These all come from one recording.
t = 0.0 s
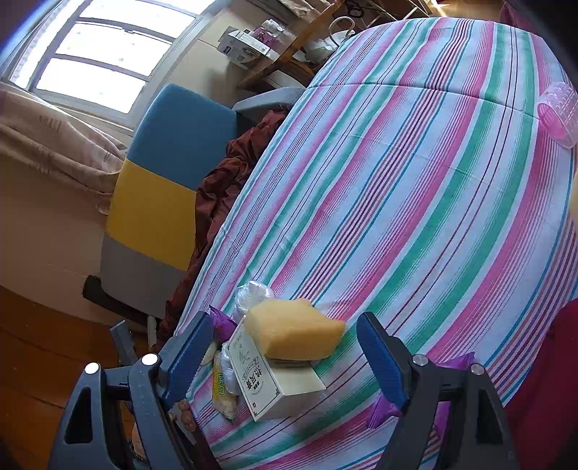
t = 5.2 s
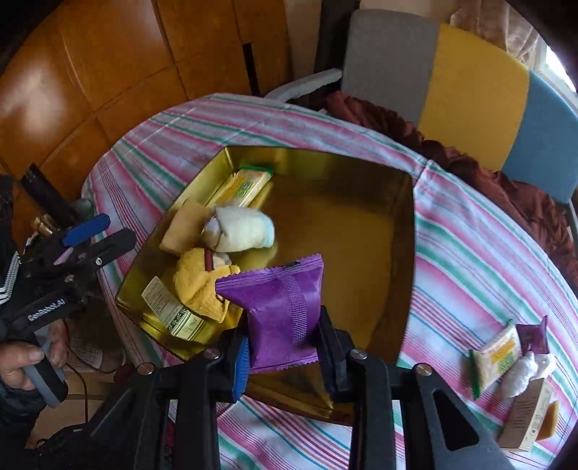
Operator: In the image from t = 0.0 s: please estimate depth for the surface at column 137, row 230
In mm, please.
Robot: 873 mm.
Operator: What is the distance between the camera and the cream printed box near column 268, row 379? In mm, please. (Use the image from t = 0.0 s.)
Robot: 162 mm.
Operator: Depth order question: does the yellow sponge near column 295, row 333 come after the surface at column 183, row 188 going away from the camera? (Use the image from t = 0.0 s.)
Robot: No.
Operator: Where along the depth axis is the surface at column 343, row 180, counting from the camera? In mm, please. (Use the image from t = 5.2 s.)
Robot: 299 mm.
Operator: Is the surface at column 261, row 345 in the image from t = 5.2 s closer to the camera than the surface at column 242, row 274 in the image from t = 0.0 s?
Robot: Yes.
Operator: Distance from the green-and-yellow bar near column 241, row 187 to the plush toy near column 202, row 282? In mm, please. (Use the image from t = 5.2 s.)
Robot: 154 mm.
